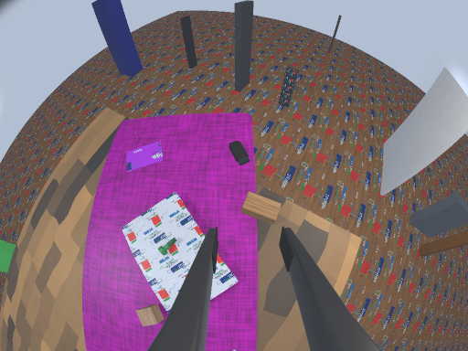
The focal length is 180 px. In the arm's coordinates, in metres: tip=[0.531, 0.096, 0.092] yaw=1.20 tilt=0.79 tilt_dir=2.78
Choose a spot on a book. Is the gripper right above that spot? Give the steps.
Book: at (177, 256)
Going straight down, the gripper lands at: (240, 251)
Offset right in the picture ≈ -0.097 m
Offset up in the picture ≈ -0.013 m
Picture right, in the arm's axes = (cos(yaw), sin(yaw)) = (cos(1.20), sin(1.20)) = (0.362, 0.932)
Picture up, in the arm's axes = (-sin(yaw), cos(yaw)) = (-0.932, 0.362)
Move = offset right × picture right + offset up × picture up = -0.097 × (0.362, 0.932) + (-0.013) × (-0.932, 0.362) = (-0.023, -0.095) m
Target = tip + move = (0.531, 0.096) + (-0.023, -0.095) = (0.508, 0.001) m
Length of the move = √((-0.023)² + (-0.095)²) = 0.098 m
Lined up (within 0.02 m)? 0.098 ≥ 0.02, so no
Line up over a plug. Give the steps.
Plug: at (239, 153)
Going straight down, the gripper lands at: (240, 251)
Offset right in the picture ≈ -0.002 m
Offset up in the picture ≈ 0.176 m
Picture right, in the arm's axes = (cos(yaw), sin(yaw)) = (cos(1.20), sin(1.20)) = (0.362, 0.932)
Picture up, in the arm's axes = (-sin(yaw), cos(yaw)) = (-0.932, 0.362)
Move = offset right × picture right + offset up × picture up = -0.002 × (0.362, 0.932) + 0.176 × (-0.932, 0.362) = (-0.165, 0.062) m
Target = tip + move = (0.531, 0.096) + (-0.165, 0.062) = (0.366, 0.158) m
Length of the move = √((-0.165)² + 0.062²) = 0.176 m
Lined up to begin with (within 0.02 m)? 0.176 ≥ 0.02, so no
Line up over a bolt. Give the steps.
Bolt: at (166, 246)
Going straight down, the gripper lands at: (240, 251)
Offset right in the picture ≈ -0.112 m
Offset up in the picture ≈ 0.001 m
Picture right, in the arm's axes = (cos(yaw), sin(yaw)) = (cos(1.20), sin(1.20)) = (0.362, 0.932)
Picture up, in the arm's axes = (-sin(yaw), cos(yaw)) = (-0.932, 0.362)
Move = offset right × picture right + offset up × picture up = -0.112 × (0.362, 0.932) + 0.001 × (-0.932, 0.362) = (-0.041, -0.104) m
Target = tip + move = (0.531, 0.096) + (-0.041, -0.104) = (0.490, -0.008) m
Length of the move = √((-0.041)² + (-0.104)²) = 0.112 m
Lined up to begin with (within 0.02 m)? 0.112 ≥ 0.02, so no
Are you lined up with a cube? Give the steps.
Cube: at (150, 315)
Going straight down, the gripper lands at: (240, 251)
Offset right in the picture ≈ -0.135 m
Offset up in the picture ≈ -0.116 m
Picture right, in the arm's axes = (cos(yaw), sin(yaw)) = (cos(1.20), sin(1.20)) = (0.362, 0.932)
Picture up, in the arm's axes = (-sin(yaw), cos(yaw)) = (-0.932, 0.362)
Move = offset right × picture right + offset up × picture up = -0.135 × (0.362, 0.932) + (-0.116) × (-0.932, 0.362) = (0.059, -0.168) m
Target = tip + move = (0.531, 0.096) + (0.059, -0.168) = (0.590, -0.072) m
Length of the move = √(0.059² + (-0.168)²) = 0.178 m
Lined up (within 0.02 m)? 0.178 ≥ 0.02, so no
